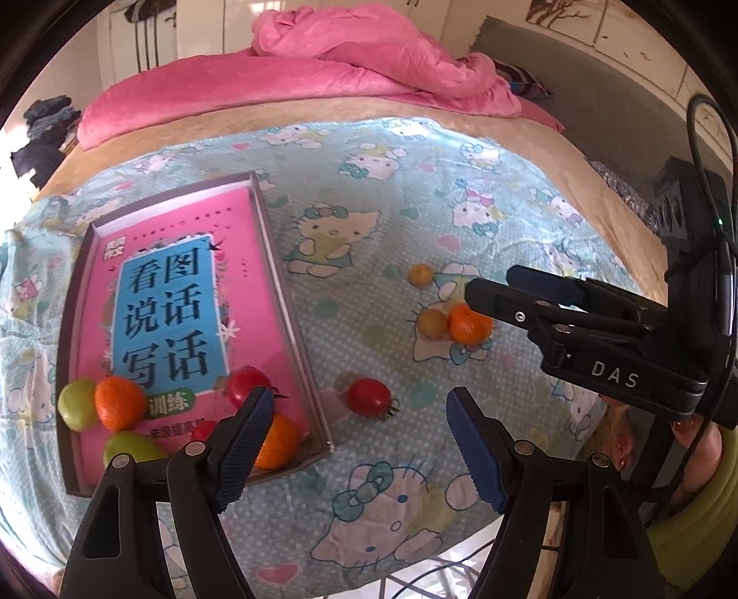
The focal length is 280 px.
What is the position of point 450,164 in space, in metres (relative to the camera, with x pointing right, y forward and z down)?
(0.150, 0.425, -0.261)

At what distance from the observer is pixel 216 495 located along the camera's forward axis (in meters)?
0.058

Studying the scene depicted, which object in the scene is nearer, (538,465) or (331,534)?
(538,465)

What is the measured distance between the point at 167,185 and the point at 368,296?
328 millimetres

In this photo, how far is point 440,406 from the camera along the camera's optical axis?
21.5cm

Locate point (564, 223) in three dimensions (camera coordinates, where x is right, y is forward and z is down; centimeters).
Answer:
(36.9, 40.7, -16.9)

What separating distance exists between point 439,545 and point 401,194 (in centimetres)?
38.9

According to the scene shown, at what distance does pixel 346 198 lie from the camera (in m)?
0.331

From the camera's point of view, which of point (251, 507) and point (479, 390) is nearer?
point (251, 507)

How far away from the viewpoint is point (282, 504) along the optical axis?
15.8cm

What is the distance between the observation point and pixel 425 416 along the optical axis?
209mm

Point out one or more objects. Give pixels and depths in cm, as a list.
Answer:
- red tomato (369,397): 19.5 cm
- orange (469,324): 23.6 cm
- shallow dark box (286,295): 20.8 cm
- small yellow fruit (420,275): 27.1 cm
- brownish fruit (432,323): 24.1 cm

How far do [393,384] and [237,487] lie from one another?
162 millimetres

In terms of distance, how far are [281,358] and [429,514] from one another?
16.4 centimetres

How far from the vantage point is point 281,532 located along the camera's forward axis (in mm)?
146

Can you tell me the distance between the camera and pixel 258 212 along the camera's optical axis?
268 millimetres

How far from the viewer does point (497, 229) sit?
347mm

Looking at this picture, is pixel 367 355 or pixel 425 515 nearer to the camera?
pixel 425 515
